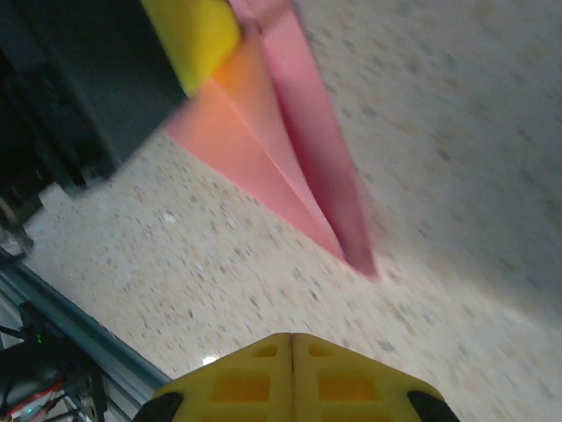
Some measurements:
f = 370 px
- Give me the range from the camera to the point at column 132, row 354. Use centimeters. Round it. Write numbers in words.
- thirty centimetres
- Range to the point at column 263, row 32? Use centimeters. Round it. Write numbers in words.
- fourteen centimetres
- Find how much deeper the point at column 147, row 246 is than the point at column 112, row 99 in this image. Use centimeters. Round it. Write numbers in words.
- twelve centimetres
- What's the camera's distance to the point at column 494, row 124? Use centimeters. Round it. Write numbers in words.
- ten centimetres
